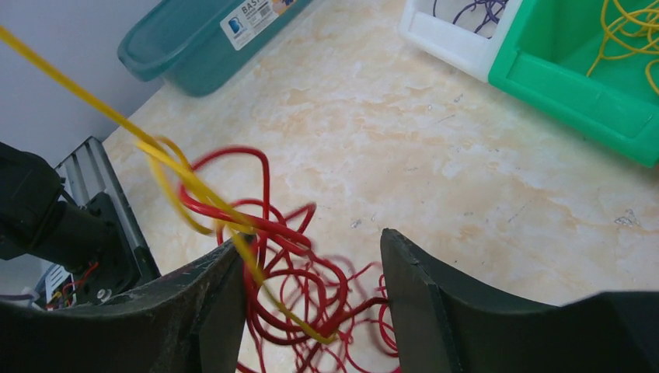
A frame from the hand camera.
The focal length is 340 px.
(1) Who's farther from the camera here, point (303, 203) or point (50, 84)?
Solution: point (50, 84)
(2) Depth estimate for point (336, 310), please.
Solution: 23.4 centimeters
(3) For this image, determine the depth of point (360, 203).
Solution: 28.4 centimeters
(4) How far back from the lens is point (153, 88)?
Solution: 63.8 centimeters
